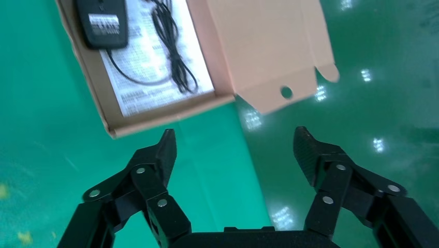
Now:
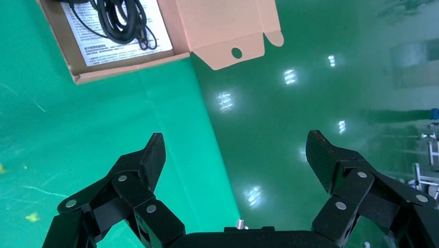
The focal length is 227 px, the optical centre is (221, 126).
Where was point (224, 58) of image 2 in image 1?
[273, 99]
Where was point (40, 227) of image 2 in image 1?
out of view
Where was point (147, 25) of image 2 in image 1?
[187, 65]
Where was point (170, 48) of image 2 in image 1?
[212, 90]
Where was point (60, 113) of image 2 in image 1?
[93, 171]
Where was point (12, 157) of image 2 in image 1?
[40, 225]
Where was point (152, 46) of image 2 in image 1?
[192, 89]
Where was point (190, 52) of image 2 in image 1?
[234, 96]
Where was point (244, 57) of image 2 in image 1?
[295, 97]
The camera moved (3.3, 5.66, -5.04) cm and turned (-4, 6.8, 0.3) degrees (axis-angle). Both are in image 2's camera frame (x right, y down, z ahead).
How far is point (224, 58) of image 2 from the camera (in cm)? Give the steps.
Same point in image 1: (273, 99)
Lens distortion: small
Corrected for the turn = (273, 99) rotated by (4, -6.8, -0.3) degrees = (245, 83)
Shift in y = 83 - 58 = 25 px
Pixels from centre = 83 - 126 = -43 px
Depth = (focal length * move down - pixels from centre * move ahead) / shift = (227 * 5.66 - (-43) * (-5.04)) / 25 = (1284.82 - 216.72) / 25 = 1068.1 / 25 = 42.7 cm
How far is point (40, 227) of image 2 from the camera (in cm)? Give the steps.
Same point in image 1: out of view, so can't triangulate
Depth by eye ≈ 30.5 cm
